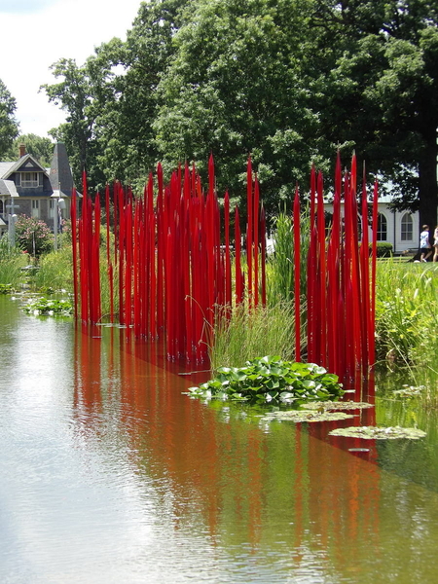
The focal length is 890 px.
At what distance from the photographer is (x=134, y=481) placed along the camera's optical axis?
466 centimetres

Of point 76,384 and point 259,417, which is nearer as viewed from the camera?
point 259,417

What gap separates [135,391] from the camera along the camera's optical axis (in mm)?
7320

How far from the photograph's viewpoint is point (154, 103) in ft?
114

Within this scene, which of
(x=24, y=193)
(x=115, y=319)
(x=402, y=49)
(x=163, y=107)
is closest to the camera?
(x=115, y=319)

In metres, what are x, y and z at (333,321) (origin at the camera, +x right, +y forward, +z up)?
(0.93, 7.25, -0.24)

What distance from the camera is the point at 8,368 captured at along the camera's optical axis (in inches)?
343

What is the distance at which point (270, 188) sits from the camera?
26750mm

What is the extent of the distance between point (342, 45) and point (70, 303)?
1567cm

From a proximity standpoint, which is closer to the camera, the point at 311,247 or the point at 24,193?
the point at 311,247

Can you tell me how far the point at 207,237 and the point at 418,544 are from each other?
509cm

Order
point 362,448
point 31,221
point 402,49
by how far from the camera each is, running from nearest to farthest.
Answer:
point 362,448 → point 402,49 → point 31,221

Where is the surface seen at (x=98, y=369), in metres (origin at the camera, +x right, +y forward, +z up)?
(-1.15, 8.55, -0.74)

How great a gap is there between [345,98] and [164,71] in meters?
9.72

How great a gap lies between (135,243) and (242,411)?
4.88 metres

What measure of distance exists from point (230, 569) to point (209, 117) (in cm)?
2473

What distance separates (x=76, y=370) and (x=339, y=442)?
3.69m

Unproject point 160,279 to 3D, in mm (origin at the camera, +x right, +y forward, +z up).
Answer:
(-659, 10008, 136)

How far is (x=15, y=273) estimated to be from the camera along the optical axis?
21.5m

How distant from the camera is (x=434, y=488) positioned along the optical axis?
4492mm

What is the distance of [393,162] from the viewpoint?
2697cm

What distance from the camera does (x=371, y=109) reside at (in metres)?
26.8

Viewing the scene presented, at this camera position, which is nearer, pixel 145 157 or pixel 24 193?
pixel 145 157
